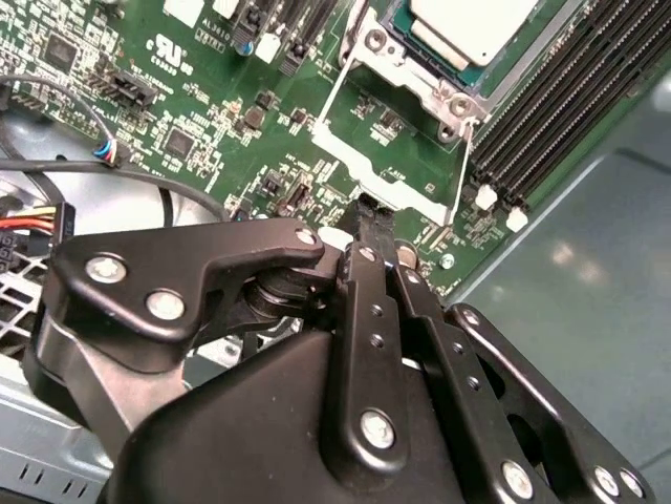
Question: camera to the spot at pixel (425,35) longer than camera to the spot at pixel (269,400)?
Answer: yep

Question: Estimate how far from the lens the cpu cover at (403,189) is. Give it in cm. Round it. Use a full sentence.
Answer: The cpu cover at (403,189) has a depth from the camera of 20 cm.

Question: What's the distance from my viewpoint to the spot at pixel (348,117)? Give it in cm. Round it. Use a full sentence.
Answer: The distance between the lens and the spot at pixel (348,117) is 19 cm.

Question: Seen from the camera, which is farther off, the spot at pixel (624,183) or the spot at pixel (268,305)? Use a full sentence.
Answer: Of the spot at pixel (624,183) and the spot at pixel (268,305), the one sitting further away is the spot at pixel (624,183).

